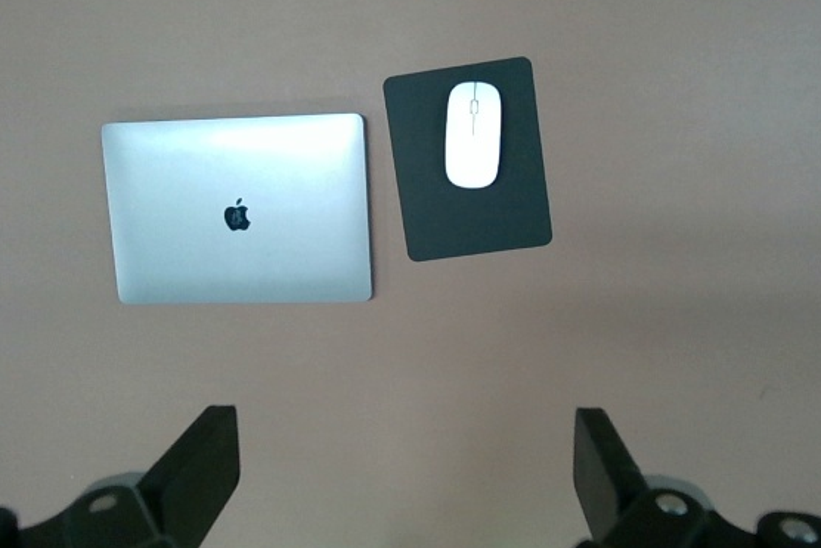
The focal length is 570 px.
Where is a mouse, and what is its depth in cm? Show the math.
Pixel: (474, 107)
Edge pixels: (471, 188), (476, 82)
Size in the image = √((476 - 471)² + (188 - 82)²) = 106 px
True size ≈ 11.3 cm
Distance = focal length · true size / size in the image = 570 · 11.3 / 106 = 60.8 cm
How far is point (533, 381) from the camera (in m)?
0.661
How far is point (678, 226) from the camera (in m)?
0.631
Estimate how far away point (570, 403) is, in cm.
66.2
